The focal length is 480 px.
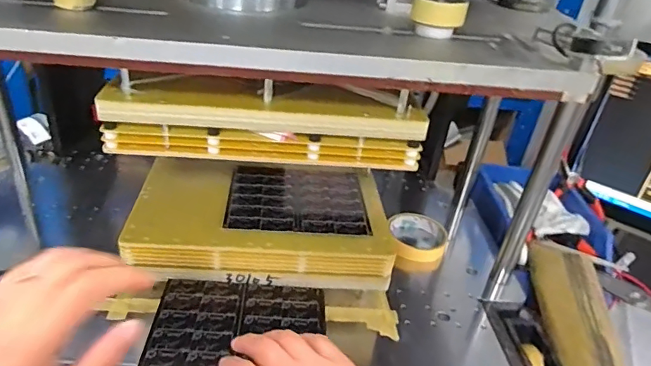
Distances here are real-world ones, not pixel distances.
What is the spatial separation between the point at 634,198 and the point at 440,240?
1.140ft

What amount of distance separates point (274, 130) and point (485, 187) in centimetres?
45.7

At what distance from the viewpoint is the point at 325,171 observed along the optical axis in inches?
24.99

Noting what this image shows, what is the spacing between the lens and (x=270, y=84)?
431 mm

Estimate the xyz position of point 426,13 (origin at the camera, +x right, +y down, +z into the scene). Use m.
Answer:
(0.089, -0.149, 0.439)

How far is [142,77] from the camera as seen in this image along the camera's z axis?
425 millimetres

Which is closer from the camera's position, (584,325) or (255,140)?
(255,140)

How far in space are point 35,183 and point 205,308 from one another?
0.407 m

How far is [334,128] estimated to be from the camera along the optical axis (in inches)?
17.33

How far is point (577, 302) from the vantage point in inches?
24.51

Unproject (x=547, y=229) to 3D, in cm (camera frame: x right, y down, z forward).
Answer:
(32.2, 6.9, 72.1)

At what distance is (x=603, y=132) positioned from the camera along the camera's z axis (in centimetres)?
83.3

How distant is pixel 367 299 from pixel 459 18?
0.317 meters

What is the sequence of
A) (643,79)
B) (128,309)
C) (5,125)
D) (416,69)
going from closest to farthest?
(416,69) → (128,309) → (5,125) → (643,79)

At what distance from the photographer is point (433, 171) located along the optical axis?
2.700 feet

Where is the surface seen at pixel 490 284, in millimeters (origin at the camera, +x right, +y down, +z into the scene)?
(215, 134, 639)

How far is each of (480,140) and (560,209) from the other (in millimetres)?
166

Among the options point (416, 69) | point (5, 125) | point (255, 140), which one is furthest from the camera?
point (5, 125)

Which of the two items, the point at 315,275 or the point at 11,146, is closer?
the point at 315,275

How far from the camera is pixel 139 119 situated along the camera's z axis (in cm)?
42.3

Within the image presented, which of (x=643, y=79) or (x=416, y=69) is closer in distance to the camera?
(x=416, y=69)

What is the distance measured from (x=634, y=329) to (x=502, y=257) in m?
0.227

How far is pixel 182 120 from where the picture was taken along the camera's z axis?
0.431 meters
